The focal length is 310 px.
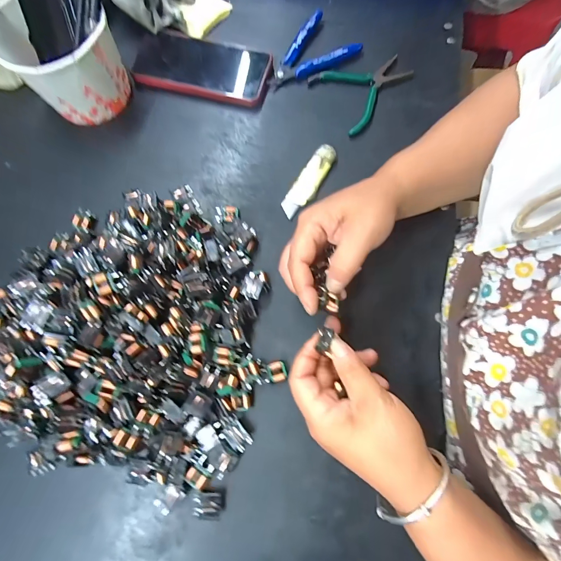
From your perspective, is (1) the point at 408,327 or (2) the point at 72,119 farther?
(2) the point at 72,119

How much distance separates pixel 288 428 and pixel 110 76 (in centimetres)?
41.0

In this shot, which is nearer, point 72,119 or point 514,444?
point 514,444

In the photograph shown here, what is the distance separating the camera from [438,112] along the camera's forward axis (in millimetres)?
368

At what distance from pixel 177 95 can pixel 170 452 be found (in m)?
0.391

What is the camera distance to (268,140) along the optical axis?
36.7 cm

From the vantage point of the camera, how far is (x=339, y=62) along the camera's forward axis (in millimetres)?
383

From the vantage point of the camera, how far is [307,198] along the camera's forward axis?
1.113ft

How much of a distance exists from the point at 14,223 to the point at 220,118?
0.259 meters

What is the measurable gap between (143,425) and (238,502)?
108mm

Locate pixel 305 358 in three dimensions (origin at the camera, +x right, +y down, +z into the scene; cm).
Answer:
(2.0, 6.1, 24.4)

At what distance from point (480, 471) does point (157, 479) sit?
0.264 m

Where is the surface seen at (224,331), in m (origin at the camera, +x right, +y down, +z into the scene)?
(-0.053, 0.048, 0.293)

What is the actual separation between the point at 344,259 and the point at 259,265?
4.44 inches

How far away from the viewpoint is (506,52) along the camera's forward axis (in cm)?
80.0

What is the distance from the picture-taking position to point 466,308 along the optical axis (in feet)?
0.906

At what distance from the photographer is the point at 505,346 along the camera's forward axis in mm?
203

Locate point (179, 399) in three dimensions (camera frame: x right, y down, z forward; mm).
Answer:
(-89, 104, 274)

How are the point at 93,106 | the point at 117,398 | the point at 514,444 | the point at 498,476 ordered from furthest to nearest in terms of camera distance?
the point at 93,106 > the point at 117,398 > the point at 498,476 > the point at 514,444

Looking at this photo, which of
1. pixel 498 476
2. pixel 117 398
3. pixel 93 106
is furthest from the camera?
pixel 93 106

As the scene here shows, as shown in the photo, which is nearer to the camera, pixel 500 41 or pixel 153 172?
pixel 153 172

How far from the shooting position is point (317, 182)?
1.131ft

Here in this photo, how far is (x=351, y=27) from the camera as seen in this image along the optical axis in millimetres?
409
